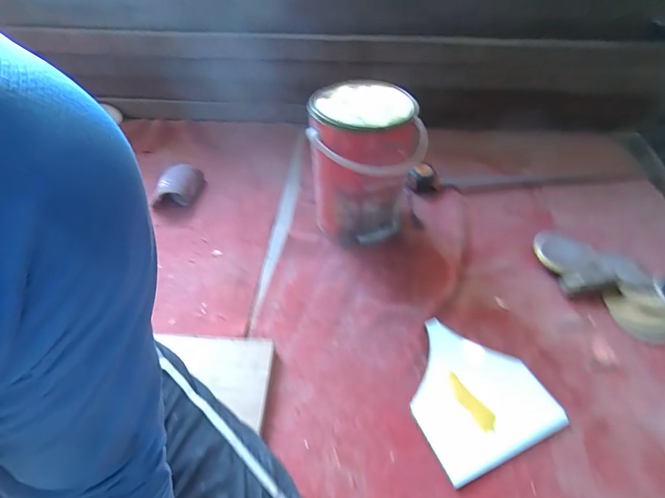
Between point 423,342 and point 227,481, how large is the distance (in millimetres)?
336

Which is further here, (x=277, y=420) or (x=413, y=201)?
(x=413, y=201)

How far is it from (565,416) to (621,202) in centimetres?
55.0

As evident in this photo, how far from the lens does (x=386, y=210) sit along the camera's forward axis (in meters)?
0.69

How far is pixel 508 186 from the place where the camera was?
864 millimetres

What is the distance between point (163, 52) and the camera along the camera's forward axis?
102.1 centimetres

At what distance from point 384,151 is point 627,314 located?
48.4 cm

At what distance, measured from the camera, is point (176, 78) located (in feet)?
3.49

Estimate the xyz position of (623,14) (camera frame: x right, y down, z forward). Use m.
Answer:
(0.748, -0.600, 0.934)

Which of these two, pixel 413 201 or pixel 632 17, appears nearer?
pixel 413 201

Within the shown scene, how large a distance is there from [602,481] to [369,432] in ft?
0.94

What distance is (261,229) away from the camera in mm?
738

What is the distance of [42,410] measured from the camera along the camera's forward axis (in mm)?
172

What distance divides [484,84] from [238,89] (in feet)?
2.20

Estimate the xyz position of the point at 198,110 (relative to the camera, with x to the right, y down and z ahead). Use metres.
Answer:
(-0.397, -0.410, 1.107)

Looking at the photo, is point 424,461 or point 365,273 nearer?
point 424,461

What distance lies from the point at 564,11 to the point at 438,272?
759mm

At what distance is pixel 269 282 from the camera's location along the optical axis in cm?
65.7

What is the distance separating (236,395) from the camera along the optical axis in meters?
0.49

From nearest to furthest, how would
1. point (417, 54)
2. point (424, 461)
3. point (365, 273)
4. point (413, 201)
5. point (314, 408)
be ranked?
1. point (424, 461)
2. point (314, 408)
3. point (365, 273)
4. point (413, 201)
5. point (417, 54)

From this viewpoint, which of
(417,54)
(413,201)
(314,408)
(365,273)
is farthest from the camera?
(417,54)

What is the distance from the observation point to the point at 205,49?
1.00 metres

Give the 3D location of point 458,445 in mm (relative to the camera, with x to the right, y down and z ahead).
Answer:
(160, 249, 458)
